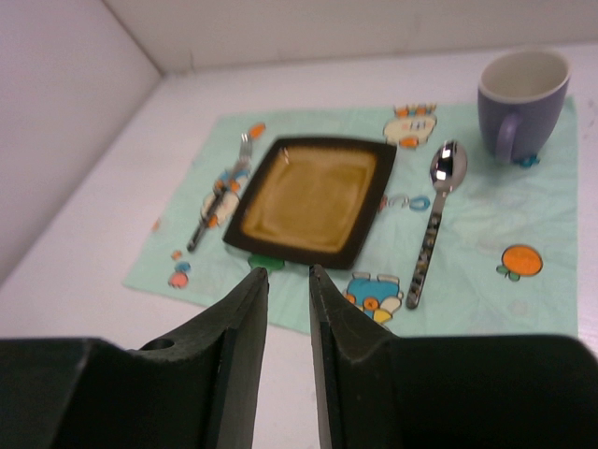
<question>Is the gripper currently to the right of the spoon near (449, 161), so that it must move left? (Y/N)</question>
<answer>N.</answer>
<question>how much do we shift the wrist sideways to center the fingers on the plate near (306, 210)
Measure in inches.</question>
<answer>Right by 0.5 in.</answer>
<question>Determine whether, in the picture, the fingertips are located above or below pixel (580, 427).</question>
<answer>Above.</answer>
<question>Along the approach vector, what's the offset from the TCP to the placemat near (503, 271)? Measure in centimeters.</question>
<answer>11.8 cm.</answer>
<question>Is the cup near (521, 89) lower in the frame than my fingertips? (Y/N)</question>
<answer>N.</answer>
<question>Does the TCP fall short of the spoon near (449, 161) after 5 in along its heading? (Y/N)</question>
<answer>Y.</answer>
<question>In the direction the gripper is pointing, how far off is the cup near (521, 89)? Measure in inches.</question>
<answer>11.0 in.</answer>
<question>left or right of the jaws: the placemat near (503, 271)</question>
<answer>Right.</answer>
